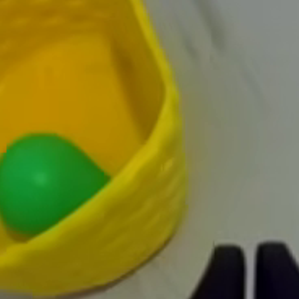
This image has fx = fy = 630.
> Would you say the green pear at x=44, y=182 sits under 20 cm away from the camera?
No.
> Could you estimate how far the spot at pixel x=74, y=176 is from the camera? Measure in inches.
15.4 in.
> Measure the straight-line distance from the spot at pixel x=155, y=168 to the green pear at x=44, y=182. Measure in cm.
9.6 cm.
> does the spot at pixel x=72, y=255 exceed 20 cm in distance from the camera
Yes.
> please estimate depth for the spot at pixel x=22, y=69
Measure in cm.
48.5 cm.
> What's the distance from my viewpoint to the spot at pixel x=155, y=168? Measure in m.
0.317 m.
